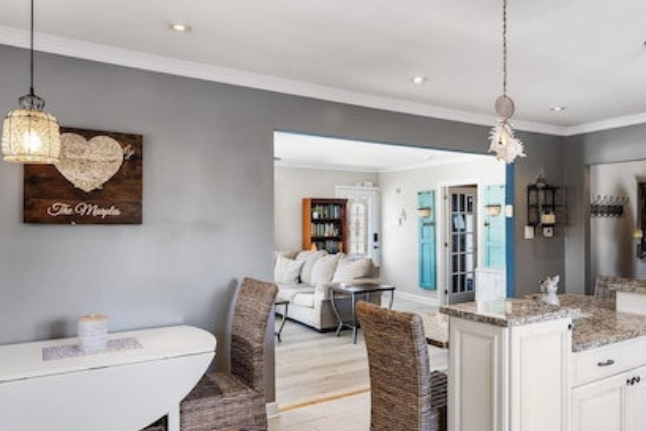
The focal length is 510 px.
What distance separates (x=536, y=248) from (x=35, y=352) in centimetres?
437

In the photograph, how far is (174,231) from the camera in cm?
327

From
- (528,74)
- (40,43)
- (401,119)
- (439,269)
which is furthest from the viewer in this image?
(439,269)

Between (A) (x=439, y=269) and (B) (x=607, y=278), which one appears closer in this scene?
(B) (x=607, y=278)

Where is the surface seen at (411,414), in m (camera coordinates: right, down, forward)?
(0.37, 0.82, 2.08)

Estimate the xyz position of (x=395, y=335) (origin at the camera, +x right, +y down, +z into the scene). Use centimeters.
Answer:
(31, 50, 209)

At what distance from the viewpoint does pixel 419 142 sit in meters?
4.33

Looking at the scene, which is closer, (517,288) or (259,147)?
(259,147)

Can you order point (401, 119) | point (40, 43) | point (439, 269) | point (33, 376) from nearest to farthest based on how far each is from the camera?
point (33, 376) < point (40, 43) < point (401, 119) < point (439, 269)

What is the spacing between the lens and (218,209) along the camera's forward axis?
3.41 meters

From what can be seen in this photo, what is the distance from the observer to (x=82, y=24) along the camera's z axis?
274cm

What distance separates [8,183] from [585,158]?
4917mm

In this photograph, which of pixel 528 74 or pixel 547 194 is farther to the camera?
pixel 547 194

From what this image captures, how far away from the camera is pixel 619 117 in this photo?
4713 millimetres

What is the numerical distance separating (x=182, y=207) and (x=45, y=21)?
3.99ft

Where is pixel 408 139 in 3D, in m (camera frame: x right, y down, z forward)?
(0.72, -0.63, 4.27)

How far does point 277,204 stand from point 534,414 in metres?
6.79

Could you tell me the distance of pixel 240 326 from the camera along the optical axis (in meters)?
3.15

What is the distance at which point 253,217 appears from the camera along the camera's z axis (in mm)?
3527

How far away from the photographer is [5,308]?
2814 millimetres

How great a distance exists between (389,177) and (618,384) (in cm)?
734

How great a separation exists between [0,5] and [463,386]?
8.84 feet

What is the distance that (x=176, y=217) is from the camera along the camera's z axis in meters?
3.28
